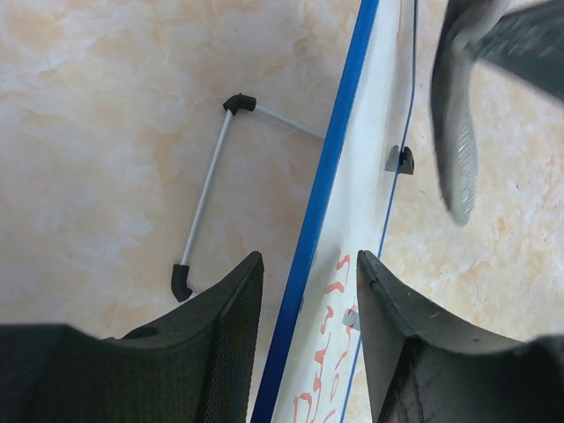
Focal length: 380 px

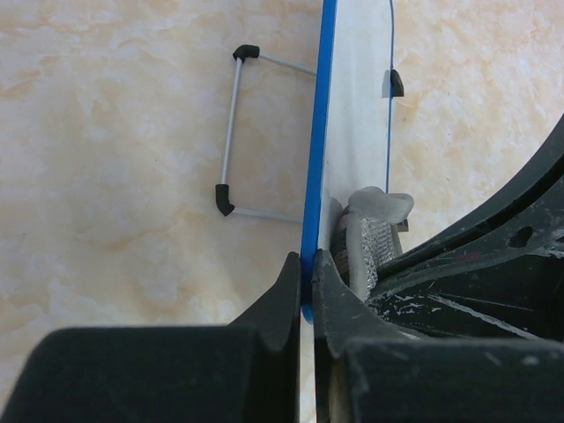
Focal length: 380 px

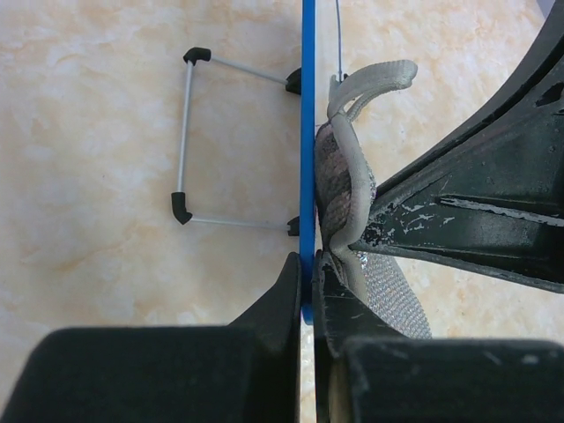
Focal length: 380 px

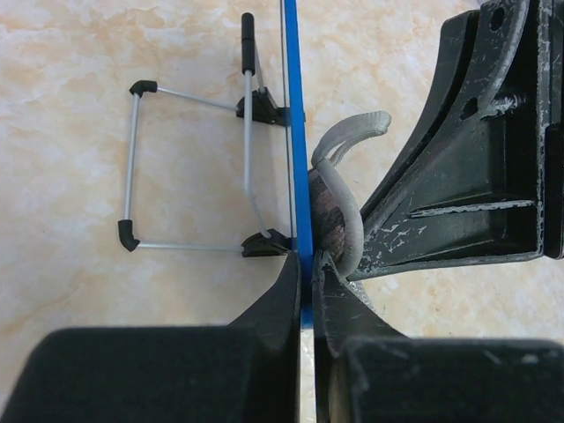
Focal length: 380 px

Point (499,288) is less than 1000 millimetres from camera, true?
yep
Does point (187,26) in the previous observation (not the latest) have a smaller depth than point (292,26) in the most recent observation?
nope
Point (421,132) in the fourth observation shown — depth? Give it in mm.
160 millimetres
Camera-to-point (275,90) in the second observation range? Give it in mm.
355 millimetres
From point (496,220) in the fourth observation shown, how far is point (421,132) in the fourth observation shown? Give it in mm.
49 millimetres
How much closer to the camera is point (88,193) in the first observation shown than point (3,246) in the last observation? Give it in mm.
39 millimetres
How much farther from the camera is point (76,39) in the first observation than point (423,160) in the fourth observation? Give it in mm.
110 millimetres
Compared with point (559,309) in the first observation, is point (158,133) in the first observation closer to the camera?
yep
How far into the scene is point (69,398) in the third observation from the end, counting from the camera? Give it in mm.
32 millimetres
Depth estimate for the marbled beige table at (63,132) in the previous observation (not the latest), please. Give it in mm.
296 millimetres
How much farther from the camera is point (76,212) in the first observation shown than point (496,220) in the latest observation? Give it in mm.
96 millimetres
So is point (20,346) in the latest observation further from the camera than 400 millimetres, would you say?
nope
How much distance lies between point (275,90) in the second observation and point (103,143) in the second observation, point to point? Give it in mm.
154 millimetres
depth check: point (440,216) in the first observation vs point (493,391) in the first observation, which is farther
point (440,216) in the first observation
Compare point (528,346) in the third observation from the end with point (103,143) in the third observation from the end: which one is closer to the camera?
point (528,346) in the third observation from the end
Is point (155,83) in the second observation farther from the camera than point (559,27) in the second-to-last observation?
yep
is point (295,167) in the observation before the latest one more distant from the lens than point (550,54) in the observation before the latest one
yep
